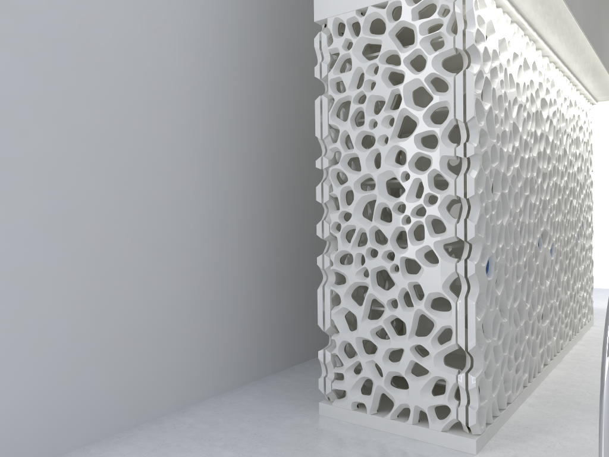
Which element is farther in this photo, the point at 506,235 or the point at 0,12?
the point at 506,235

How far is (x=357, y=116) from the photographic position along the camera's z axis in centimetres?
407

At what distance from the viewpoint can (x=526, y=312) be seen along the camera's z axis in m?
4.50

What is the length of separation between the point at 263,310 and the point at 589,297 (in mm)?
4848

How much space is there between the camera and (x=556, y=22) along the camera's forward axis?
172 inches

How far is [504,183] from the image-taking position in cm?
406

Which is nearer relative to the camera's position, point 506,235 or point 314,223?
point 506,235

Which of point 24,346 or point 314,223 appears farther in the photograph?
point 314,223

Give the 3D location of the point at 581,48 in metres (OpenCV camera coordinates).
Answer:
(2.66, -1.73, 5.06)

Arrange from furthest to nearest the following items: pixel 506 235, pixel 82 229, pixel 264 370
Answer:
pixel 264 370 → pixel 506 235 → pixel 82 229

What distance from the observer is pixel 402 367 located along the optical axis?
12.3 ft

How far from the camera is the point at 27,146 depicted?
11.0 feet

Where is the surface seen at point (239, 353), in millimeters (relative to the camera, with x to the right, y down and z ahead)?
(-604, 1166, 4937)

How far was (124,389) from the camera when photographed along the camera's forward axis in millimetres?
3936

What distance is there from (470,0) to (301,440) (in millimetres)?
3183

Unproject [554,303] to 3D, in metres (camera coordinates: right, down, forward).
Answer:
(2.56, 0.77, 5.40)

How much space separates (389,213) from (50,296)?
9.56 ft

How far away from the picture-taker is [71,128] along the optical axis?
359 centimetres

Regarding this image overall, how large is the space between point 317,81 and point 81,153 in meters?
3.06

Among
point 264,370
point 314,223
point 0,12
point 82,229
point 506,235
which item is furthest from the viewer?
point 314,223

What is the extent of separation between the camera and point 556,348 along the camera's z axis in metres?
5.62

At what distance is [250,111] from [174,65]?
3.08 feet

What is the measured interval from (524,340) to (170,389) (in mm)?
2969
